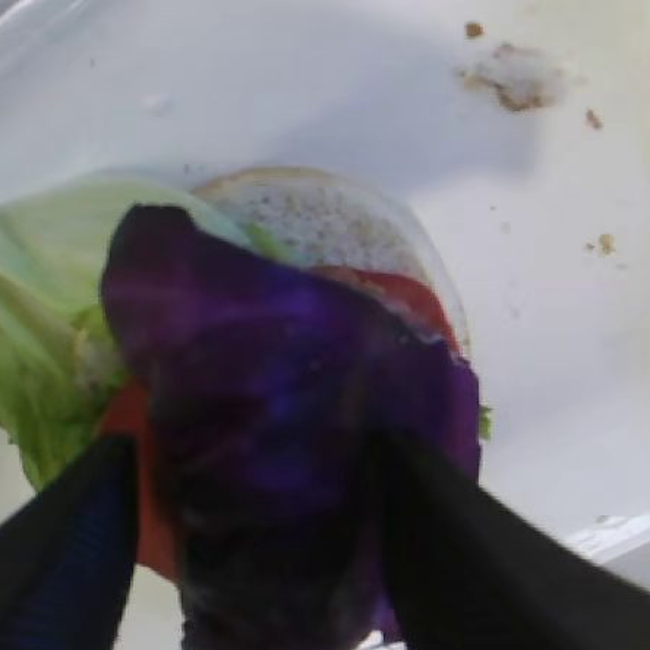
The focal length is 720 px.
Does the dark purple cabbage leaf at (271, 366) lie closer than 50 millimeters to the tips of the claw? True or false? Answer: true
